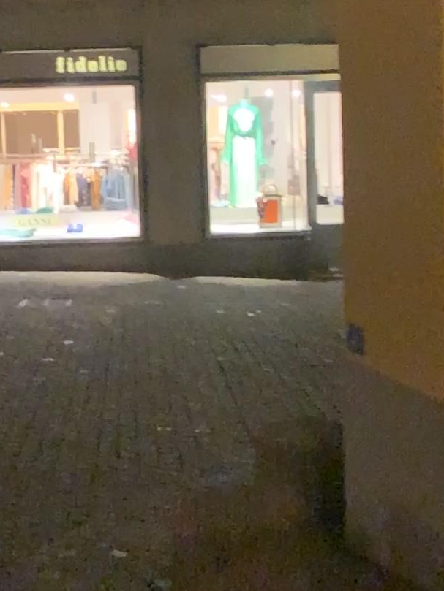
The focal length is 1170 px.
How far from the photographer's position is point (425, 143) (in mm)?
4188

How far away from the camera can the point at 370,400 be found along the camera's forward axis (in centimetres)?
486

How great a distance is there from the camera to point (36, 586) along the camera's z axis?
4.74 meters

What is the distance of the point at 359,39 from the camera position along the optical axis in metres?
4.65

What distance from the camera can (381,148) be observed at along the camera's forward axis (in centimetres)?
463

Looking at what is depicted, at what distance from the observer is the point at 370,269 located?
15.7 ft

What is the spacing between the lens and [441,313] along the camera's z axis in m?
4.22
